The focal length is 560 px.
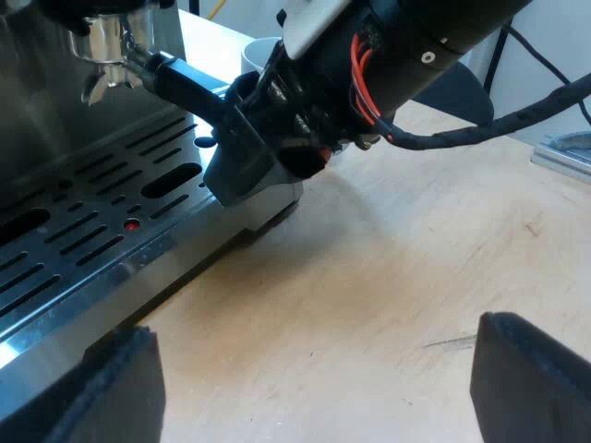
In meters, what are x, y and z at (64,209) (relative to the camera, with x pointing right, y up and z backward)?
(-0.165, 0.018, -0.390)

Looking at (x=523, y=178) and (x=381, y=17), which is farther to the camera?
(x=523, y=178)

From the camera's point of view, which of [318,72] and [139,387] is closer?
[139,387]

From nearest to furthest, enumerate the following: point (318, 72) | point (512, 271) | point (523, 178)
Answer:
point (318, 72)
point (512, 271)
point (523, 178)

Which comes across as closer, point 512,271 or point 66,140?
point 66,140

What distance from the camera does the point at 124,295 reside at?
1.170 feet

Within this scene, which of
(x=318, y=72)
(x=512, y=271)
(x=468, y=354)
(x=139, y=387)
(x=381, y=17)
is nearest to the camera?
(x=139, y=387)

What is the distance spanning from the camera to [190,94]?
1.070ft

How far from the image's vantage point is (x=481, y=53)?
1386 mm

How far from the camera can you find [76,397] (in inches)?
3.41

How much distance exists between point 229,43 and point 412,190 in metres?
0.365

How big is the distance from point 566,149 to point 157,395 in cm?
57.9

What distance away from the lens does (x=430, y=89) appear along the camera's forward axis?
43.53 inches

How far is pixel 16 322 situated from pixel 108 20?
0.182 meters

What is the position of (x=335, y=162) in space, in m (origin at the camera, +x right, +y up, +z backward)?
(0.033, 0.074, -0.572)

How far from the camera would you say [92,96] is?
1.231 ft

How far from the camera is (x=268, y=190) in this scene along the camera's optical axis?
1.483 ft

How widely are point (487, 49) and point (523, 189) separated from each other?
0.951 m

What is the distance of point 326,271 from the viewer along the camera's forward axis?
0.450 m

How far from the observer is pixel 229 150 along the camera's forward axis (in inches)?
11.99

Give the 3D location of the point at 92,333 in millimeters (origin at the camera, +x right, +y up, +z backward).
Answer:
(-128, -60, -344)

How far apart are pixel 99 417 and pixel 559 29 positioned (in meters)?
1.442

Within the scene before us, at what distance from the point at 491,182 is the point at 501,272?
134 mm
